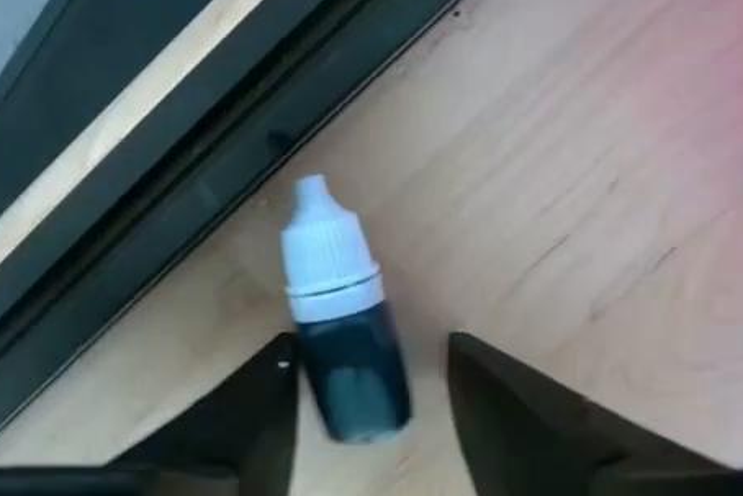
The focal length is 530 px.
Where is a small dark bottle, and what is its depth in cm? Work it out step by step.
Position in the image: (341, 310)
Edge pixels: (308, 177), (371, 441)
Apparent size = √((371 - 308)² + (441 - 177)²) = 271 px
Physical size ≈ 4.8 cm
Depth = focal length × physical size / apparent size = 530 × 4.8 / 271 = 9.4 cm
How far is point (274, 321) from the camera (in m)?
0.102
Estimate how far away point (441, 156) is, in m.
0.093
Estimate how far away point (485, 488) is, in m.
0.087
